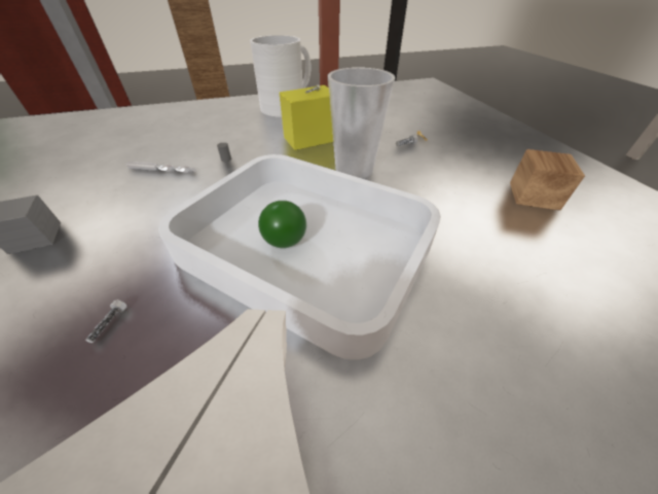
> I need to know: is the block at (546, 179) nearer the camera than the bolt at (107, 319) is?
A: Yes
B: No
B: No
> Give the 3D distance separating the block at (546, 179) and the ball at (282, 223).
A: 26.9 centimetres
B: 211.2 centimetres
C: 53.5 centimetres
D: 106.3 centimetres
A: 26.9 centimetres
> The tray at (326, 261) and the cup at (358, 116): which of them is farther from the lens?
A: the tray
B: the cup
B: the cup
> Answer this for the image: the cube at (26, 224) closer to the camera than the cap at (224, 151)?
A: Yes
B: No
A: Yes
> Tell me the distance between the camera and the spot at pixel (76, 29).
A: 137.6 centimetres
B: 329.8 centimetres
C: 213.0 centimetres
A: 137.6 centimetres
